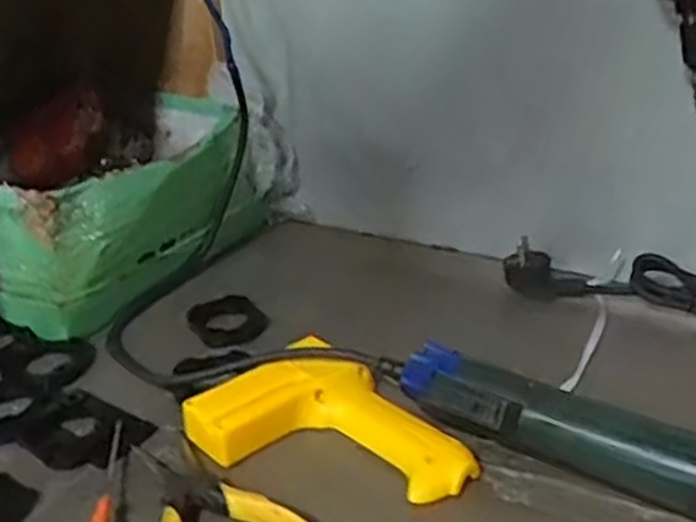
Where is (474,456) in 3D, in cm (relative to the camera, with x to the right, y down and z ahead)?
(7.1, 10.9, 45.3)

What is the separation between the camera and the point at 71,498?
1.441 feet

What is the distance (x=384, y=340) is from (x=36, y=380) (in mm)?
265

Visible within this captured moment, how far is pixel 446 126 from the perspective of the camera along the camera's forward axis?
66.0 cm

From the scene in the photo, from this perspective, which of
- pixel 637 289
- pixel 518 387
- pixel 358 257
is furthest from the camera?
pixel 358 257

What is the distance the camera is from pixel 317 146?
0.732m

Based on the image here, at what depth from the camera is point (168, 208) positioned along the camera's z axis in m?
0.626

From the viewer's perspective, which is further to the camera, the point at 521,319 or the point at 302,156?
the point at 302,156

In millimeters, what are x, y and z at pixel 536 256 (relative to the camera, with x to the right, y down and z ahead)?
(142, -3, 614)

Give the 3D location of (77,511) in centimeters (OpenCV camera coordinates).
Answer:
(-14.6, 13.5, 42.9)

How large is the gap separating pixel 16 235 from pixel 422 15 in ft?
1.087

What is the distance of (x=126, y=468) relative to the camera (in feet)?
1.497

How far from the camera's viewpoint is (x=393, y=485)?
1.435 feet

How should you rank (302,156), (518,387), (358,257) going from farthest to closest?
(302,156)
(358,257)
(518,387)

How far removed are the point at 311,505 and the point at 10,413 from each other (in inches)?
8.54

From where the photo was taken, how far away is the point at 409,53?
620 mm

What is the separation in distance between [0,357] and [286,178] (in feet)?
0.966

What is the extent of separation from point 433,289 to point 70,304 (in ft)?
0.893

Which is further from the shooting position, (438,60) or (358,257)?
(358,257)

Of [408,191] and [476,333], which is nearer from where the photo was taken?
[476,333]

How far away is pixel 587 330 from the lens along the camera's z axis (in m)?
0.597

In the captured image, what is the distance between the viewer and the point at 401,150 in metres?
0.700

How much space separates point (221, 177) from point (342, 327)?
161mm
